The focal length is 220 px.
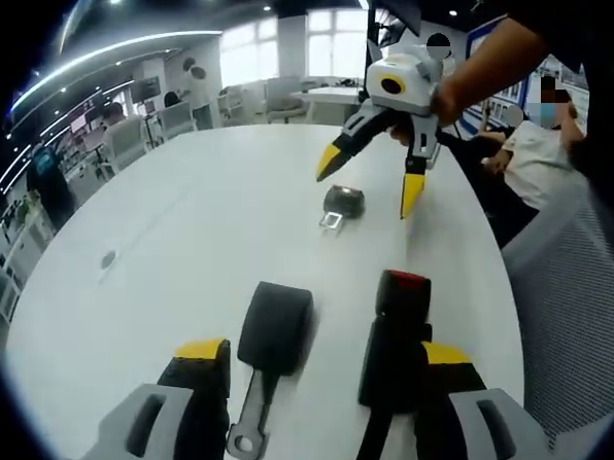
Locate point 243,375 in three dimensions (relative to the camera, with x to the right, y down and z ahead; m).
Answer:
(-0.056, 0.124, 0.152)

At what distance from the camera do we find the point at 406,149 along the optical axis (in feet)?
1.71

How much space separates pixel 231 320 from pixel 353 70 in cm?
531.3

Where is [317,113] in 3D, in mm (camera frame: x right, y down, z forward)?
(105, -1287, 2170)

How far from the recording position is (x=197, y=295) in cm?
21.6

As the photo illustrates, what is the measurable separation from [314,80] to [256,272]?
5.06m

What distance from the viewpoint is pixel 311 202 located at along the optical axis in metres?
0.34

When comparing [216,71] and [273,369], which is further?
[216,71]

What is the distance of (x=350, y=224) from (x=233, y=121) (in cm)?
475.1

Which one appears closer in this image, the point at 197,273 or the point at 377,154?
the point at 197,273

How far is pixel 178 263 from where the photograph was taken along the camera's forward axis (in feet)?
0.83

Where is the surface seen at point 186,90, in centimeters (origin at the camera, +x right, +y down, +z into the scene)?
(-208.7, -242.9, 277.6)

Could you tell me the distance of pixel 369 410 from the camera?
4.87 inches

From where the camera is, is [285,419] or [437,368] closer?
[437,368]

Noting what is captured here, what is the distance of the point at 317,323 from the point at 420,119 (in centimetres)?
25.2

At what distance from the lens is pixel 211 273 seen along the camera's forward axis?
0.788ft

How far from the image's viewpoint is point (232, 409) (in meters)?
0.13

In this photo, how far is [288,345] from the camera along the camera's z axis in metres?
0.15

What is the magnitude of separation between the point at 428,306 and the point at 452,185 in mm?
331

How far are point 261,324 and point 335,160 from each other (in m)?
0.20

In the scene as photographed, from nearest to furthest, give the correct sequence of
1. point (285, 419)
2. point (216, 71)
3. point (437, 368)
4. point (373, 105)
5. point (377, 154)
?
1. point (437, 368)
2. point (285, 419)
3. point (373, 105)
4. point (377, 154)
5. point (216, 71)

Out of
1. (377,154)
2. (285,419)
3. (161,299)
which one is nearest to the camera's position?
(285,419)

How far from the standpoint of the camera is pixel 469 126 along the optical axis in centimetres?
249.0
